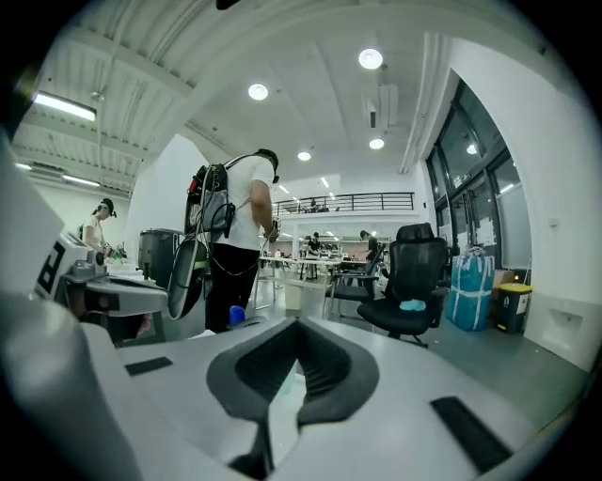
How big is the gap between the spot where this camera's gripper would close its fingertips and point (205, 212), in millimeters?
710

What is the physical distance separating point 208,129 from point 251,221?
5.731m

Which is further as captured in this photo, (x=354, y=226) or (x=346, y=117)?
(x=354, y=226)

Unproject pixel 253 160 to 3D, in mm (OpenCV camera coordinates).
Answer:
(-269, -487, 714)

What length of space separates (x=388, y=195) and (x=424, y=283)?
5219 mm

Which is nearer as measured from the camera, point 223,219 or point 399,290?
point 223,219

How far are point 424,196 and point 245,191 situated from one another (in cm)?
553.3

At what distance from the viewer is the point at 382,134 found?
369.5 centimetres

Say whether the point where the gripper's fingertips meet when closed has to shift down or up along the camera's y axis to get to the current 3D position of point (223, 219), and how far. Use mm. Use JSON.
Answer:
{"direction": "up", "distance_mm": 185}

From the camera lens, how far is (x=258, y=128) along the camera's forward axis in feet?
13.179

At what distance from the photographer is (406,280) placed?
3.298 ft

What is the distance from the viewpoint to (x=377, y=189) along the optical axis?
5043 millimetres

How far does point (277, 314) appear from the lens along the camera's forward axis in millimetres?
1758

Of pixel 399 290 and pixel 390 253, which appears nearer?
pixel 399 290

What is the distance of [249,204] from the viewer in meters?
0.747

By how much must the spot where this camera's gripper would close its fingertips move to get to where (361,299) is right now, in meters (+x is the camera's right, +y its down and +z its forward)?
(0.582, 0.456, 1.129)

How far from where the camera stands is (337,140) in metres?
4.584

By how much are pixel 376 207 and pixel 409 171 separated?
208.2 cm

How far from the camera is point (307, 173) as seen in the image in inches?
245.95

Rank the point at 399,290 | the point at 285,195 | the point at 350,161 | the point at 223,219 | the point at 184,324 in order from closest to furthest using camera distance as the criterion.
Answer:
the point at 223,219, the point at 399,290, the point at 184,324, the point at 350,161, the point at 285,195

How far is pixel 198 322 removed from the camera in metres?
1.309

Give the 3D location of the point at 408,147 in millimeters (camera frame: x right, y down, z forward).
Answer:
(3464, -3173, 3356)

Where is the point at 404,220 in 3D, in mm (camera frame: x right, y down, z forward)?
(3830, -931, 4502)

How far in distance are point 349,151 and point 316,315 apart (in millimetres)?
6177

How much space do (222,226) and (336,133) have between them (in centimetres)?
563.4

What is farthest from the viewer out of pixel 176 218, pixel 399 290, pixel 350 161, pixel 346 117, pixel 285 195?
pixel 285 195

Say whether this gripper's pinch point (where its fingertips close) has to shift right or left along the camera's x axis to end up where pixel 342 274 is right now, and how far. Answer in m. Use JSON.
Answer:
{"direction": "right", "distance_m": 0.409}
